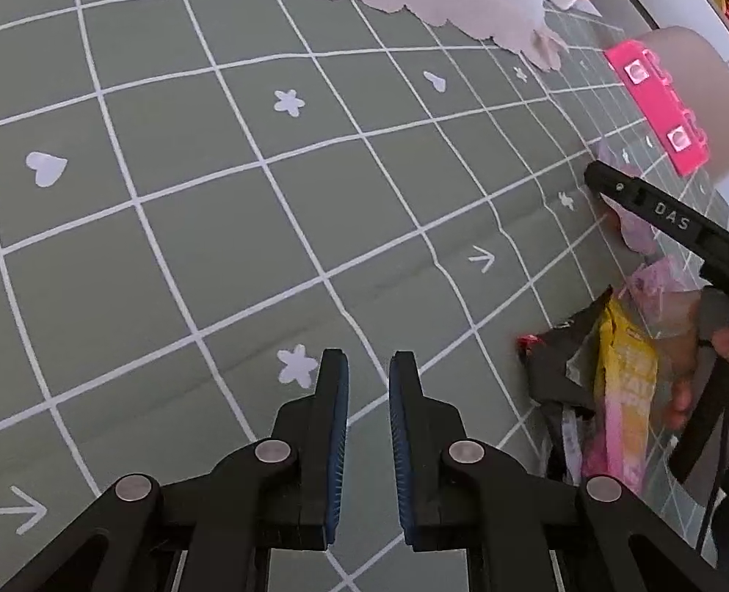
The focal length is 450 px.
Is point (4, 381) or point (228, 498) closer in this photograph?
point (228, 498)

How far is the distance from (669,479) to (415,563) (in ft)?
0.69

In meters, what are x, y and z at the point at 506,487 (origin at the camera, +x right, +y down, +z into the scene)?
(0.023, 0.033, 0.068)

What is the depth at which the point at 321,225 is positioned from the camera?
16.0cm

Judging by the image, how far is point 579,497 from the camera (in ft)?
0.22

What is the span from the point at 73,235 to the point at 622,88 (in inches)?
20.39

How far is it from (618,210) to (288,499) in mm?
303

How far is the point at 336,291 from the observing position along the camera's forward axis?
0.15m

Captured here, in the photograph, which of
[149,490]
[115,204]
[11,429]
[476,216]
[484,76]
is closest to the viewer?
[149,490]

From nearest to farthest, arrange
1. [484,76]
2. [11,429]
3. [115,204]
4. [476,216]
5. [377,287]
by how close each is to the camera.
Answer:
[11,429], [115,204], [377,287], [476,216], [484,76]

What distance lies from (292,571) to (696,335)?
231 mm

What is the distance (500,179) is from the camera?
0.22m

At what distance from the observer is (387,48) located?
0.21 meters

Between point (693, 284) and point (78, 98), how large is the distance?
18.27 inches

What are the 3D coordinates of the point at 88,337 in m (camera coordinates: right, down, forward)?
(-0.078, 0.014, 0.111)

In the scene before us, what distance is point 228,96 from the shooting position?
15.5cm

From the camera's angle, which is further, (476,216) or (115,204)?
(476,216)

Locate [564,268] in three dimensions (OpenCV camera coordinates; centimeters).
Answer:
(10.8, -1.3, 22.7)

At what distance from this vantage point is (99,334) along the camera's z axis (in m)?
0.11

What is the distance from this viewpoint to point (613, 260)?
0.26 meters

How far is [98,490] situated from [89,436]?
0.61 inches

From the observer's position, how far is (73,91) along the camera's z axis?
0.12 metres

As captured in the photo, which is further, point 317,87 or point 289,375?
point 317,87
